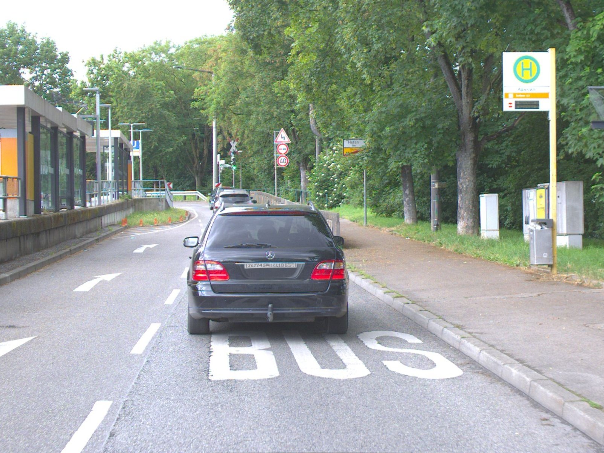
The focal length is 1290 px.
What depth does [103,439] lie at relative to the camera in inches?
332

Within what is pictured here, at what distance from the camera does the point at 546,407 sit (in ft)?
32.3

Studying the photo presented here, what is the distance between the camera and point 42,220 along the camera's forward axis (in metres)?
28.2

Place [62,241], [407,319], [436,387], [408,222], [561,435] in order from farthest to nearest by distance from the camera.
1. [408,222]
2. [62,241]
3. [407,319]
4. [436,387]
5. [561,435]

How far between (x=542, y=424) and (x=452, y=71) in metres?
27.6

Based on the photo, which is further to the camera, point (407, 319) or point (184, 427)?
point (407, 319)

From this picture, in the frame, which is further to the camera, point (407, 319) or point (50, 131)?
point (50, 131)

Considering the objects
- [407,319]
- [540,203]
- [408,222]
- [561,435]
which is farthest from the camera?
[408,222]

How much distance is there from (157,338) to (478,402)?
16.9ft

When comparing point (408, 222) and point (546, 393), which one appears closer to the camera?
point (546, 393)

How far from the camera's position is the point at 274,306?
13029mm

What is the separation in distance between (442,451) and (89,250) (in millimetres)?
25563

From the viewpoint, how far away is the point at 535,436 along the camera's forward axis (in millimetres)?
8678

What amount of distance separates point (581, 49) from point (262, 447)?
50.2 feet

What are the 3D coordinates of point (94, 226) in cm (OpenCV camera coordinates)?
(-637, -1, 3968)

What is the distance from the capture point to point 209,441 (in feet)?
27.2

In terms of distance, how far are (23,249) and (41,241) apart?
2597mm

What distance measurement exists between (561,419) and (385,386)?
2.02 metres

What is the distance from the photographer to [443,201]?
144ft

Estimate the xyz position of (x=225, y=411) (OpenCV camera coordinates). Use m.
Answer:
(-0.56, 1.35, 9.49)

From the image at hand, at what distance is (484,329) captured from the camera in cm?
1413

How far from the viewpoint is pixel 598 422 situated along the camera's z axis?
28.0 feet

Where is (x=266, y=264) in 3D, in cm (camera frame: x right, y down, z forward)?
(-36, 37, 1303)
